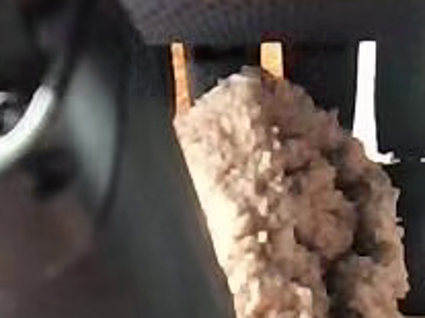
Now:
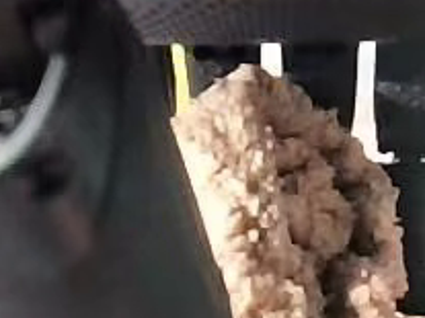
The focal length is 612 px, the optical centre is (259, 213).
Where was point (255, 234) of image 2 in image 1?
moved
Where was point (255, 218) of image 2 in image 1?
moved
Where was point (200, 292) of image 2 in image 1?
on the gripper
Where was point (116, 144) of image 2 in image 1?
on the gripper
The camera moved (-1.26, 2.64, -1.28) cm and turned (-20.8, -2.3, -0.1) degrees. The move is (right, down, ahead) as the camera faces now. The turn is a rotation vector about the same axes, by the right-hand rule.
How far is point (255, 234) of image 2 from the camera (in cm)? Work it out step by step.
Same point in image 1: it moved, so can't triangulate
Depth by eye ≈ 8.8 cm
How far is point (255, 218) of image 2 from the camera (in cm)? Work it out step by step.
Same point in image 1: it moved, so can't triangulate
Depth by eye ≈ 8.9 cm
